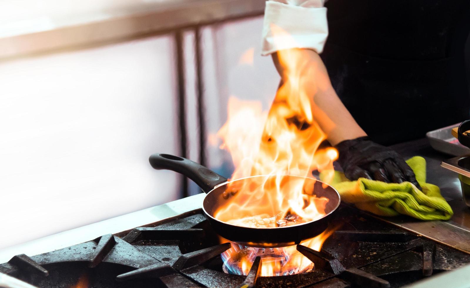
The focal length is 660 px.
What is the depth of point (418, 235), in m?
1.14
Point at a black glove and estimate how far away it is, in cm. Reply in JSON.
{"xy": [373, 161], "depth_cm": 130.0}
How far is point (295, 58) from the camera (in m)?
1.55
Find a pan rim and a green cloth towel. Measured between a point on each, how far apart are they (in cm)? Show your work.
Pan rim: at (272, 227), depth ≈ 107.5 cm
Green cloth towel: at (395, 195), depth ≈ 117.5 cm
Difference across the image ≈ 22.9 cm
Depth difference = 117.5 − 107.5 = 10.0 cm
Distance = √(difference across the image² + depth difference²) = √(22.9² + 10.0²) = 25.0 cm
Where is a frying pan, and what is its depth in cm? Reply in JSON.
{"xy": [221, 198], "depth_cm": 122.5}
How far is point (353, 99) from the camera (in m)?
1.72
